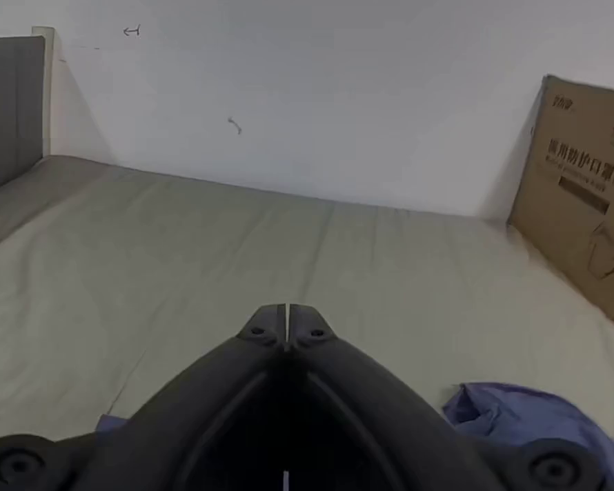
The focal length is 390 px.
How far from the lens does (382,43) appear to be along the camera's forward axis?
0.95 meters

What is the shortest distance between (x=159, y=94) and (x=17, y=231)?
55.9 cm

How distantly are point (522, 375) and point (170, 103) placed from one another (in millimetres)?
1043

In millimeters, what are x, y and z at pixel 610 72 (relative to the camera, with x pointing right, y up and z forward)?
(1067, 511, 1002)

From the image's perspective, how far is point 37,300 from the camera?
0.51m

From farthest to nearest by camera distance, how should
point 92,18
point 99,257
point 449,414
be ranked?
point 92,18 > point 99,257 > point 449,414

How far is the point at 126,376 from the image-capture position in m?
0.46

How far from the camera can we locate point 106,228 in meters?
0.74

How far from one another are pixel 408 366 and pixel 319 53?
79.9 cm

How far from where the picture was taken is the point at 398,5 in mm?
894

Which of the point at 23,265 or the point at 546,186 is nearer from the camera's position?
the point at 23,265

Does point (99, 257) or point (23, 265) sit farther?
point (99, 257)

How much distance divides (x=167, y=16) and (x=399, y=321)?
93.4 cm

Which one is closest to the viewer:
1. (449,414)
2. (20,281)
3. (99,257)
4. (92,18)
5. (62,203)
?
(449,414)

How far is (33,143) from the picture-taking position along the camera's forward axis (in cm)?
91.6

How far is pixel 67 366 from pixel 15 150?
723mm

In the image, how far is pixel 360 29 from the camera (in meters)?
0.93

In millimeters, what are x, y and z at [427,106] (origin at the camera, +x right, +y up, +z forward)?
(351, 384, 1040)

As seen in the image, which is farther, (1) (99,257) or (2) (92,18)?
(2) (92,18)

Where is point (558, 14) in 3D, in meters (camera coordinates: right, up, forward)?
(0.805, 0.656, 0.905)

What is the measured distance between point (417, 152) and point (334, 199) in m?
0.28

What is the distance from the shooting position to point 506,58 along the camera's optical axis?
97.6 cm

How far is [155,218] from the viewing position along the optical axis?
32.40 inches
